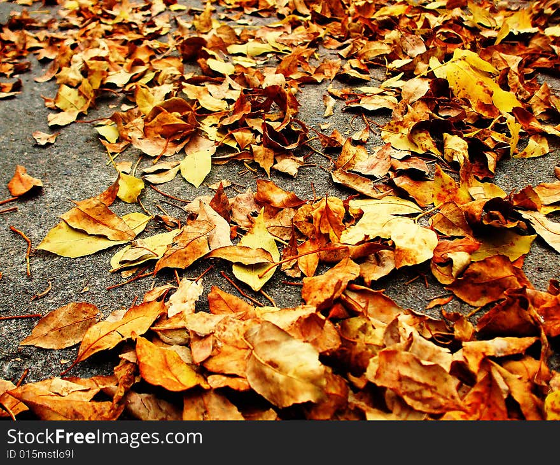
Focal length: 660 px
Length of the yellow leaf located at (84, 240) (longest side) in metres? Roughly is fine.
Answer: Around 0.08 m long.
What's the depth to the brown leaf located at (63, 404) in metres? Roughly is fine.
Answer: 0.36 m.
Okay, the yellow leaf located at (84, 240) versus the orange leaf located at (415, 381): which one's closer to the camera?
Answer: The orange leaf, I think.
